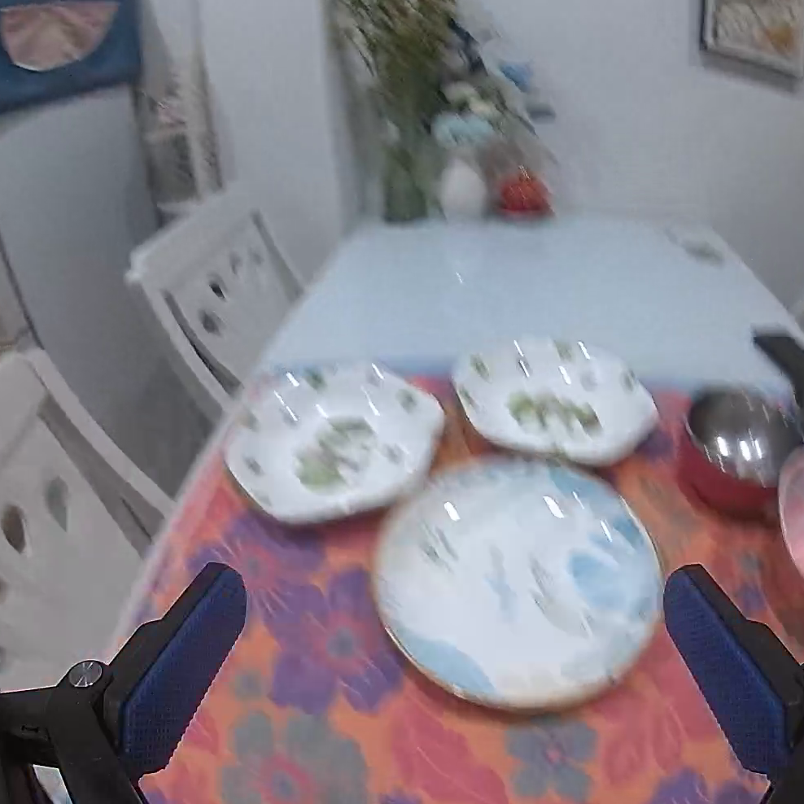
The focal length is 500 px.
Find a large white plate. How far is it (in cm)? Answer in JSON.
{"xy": [517, 577], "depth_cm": 33.9}
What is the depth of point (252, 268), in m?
0.721
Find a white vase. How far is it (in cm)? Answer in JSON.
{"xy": [463, 191], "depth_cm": 87.5}
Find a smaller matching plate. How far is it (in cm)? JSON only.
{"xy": [535, 397], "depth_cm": 49.3}
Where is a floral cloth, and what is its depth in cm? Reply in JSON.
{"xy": [323, 761], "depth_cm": 24.5}
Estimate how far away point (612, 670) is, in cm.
26.6
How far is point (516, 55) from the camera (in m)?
0.775
